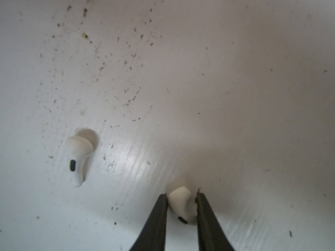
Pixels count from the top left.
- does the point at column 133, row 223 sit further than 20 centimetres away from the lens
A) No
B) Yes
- A
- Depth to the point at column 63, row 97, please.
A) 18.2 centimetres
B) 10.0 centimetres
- B
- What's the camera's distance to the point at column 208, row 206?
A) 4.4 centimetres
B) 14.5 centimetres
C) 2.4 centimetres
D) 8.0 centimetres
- D
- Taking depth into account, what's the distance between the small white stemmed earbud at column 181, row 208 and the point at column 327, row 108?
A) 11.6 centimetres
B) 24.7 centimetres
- A
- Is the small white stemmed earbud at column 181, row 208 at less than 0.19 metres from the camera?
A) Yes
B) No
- A
